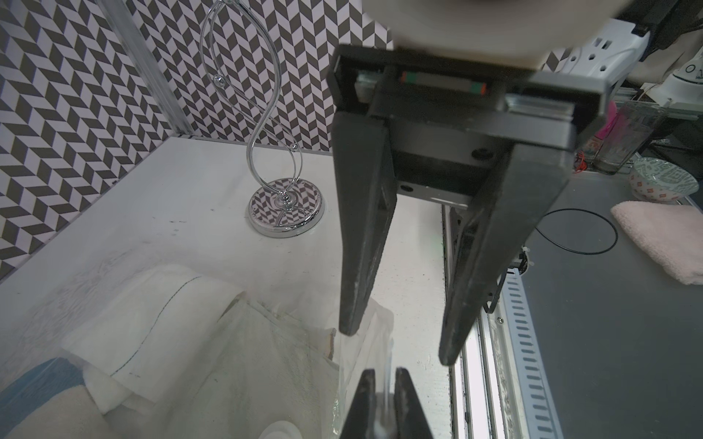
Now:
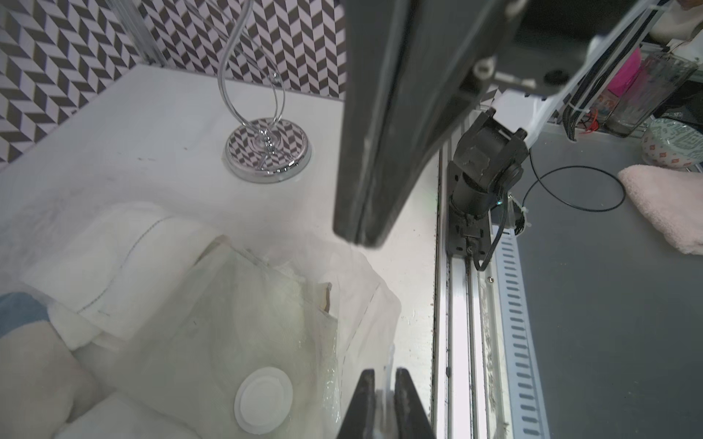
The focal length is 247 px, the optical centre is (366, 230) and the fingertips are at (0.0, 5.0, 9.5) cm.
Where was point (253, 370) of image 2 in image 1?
[266, 425]
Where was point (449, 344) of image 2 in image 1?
[466, 387]
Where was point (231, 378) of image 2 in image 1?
[247, 434]
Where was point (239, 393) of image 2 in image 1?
out of view
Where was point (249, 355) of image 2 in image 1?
[262, 410]
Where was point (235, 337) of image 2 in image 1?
[249, 392]
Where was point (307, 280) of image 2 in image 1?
[314, 327]
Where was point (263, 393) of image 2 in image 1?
out of view
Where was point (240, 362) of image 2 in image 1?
[254, 418]
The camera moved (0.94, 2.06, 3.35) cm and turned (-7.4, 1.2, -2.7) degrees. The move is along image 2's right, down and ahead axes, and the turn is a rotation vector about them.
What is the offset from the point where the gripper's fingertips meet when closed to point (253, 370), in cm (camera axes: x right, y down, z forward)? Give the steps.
Same point in image 1: (266, 425)
Lens distortion: small
Corrected for the turn = (266, 425) rotated by (7.4, -1.2, 2.7) degrees = (261, 375)
Disparity in x = 261 - 253 = 8 px, too small to triangulate
Estimated depth ≈ 27.2 cm
Right of the camera ≈ -12.6 cm
Down from the camera ≈ 14.5 cm
From the fingertips = (right, down, depth) - fingertips = (-12.6, 14.5, 27.2) - (0.0, 5.0, 9.5) = (-12.6, 9.5, 17.7) cm
Would closing now pinch that exact spot? no
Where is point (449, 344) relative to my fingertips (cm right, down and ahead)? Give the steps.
Same point in image 1: (466, 387)
Lens distortion: small
Corrected for the turn = (466, 387) rotated by (7.4, -1.2, 2.7) degrees = (447, 348)
Disparity in y = 348 - 344 = 4 px, too small to triangulate
Estimated depth ≈ 31.7 cm
Right of the camera ≈ 10.6 cm
Down from the camera ≈ 13.7 cm
From the fingertips = (right, down, depth) - fingertips = (10.6, 13.7, 31.7) - (0.0, 5.0, 9.5) = (10.6, 8.7, 22.2) cm
Would closing now pinch that exact spot? no
